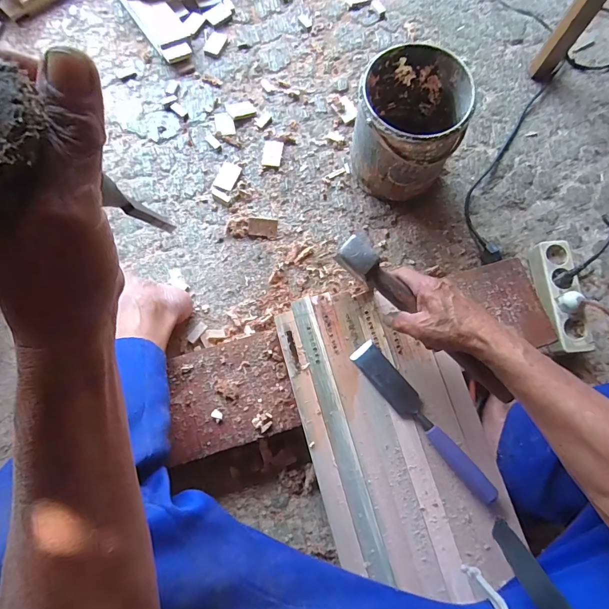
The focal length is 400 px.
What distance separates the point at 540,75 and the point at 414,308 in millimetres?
706

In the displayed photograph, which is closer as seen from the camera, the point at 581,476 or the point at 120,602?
the point at 120,602

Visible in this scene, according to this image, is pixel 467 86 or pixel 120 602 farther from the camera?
pixel 467 86

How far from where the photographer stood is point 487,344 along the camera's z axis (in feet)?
1.339

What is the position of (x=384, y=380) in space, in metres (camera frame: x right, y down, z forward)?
(0.108, 0.103, 0.537)

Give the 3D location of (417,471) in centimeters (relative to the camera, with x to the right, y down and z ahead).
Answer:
(14.5, 21.4, 51.2)

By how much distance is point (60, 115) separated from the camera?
15.3 cm

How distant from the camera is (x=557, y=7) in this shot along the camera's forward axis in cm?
88.8

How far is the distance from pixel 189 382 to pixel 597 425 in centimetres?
50.0

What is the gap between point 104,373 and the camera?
207mm

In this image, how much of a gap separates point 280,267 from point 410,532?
1.488 feet

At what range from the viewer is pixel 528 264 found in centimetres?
72.3

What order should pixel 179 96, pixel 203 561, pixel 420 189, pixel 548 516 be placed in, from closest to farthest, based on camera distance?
pixel 203 561 → pixel 548 516 → pixel 420 189 → pixel 179 96

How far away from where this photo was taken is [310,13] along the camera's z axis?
0.892 m

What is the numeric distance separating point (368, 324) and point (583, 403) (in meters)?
0.275

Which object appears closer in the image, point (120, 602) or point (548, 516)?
point (120, 602)

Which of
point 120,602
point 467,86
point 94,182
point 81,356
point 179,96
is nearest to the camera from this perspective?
point 94,182

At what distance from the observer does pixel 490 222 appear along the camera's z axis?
0.761 metres

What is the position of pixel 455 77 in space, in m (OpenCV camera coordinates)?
(0.244, -0.368, 0.647)

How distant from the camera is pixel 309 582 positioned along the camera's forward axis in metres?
0.367

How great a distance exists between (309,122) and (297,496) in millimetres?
701

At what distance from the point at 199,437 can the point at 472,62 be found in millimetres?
919

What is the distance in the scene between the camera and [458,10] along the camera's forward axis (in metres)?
0.891
